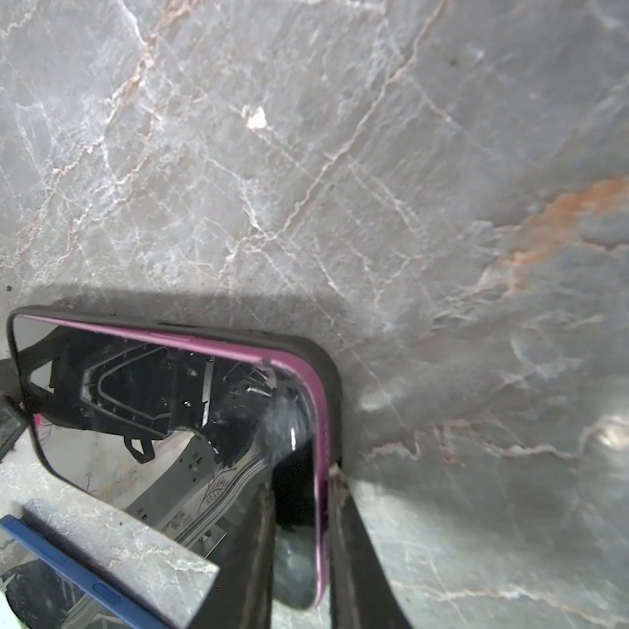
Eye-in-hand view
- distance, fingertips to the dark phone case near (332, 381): 3.2 centimeters.
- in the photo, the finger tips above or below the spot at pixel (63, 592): Above.
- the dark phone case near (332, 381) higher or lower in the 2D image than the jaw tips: Higher.
